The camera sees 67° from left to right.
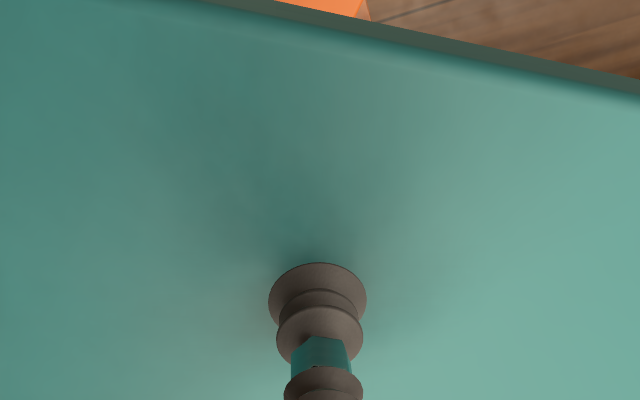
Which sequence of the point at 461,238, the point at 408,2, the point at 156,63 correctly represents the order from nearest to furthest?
the point at 156,63 < the point at 461,238 < the point at 408,2

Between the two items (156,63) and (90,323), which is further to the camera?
(90,323)

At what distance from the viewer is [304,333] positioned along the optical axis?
10.7cm

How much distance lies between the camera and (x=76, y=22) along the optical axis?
0.089 metres

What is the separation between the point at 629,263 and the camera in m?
0.122

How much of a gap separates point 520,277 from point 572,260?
0.013 meters

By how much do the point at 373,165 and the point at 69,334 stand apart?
0.289 feet

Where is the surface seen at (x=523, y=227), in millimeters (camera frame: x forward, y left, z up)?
(116, -48, -7)

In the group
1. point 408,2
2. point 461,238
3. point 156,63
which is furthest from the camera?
point 408,2

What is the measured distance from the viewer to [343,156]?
105mm

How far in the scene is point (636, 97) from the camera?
104 mm

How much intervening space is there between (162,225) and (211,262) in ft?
0.048

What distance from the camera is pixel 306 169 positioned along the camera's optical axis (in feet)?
0.346

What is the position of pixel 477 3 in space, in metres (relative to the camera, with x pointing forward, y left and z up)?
(0.943, -0.306, 0.381)

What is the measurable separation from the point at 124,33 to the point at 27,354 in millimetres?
89

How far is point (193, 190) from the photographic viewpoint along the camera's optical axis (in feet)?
0.349

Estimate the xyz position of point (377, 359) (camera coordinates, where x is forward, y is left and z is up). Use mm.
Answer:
(133, -16, -44)

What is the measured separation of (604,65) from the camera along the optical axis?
1.013 m

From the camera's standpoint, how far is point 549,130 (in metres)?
0.104

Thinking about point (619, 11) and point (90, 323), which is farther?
point (619, 11)

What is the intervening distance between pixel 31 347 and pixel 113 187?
0.177ft

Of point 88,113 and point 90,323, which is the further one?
point 90,323
